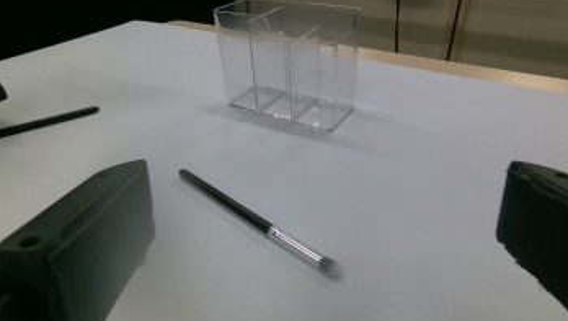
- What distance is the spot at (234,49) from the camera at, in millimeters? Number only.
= 339
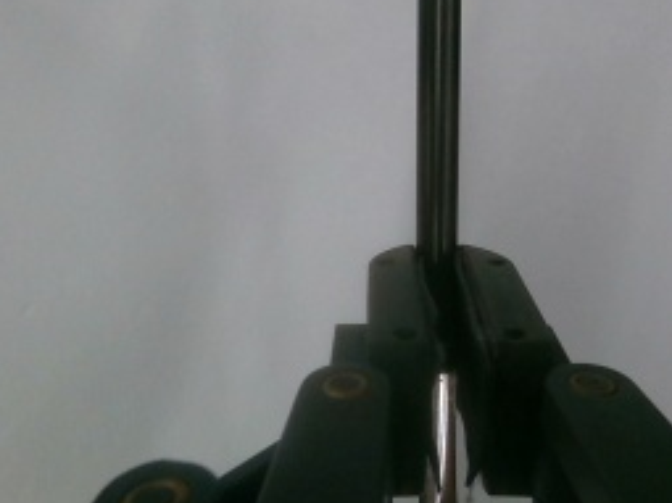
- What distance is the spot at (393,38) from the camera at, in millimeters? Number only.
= 197
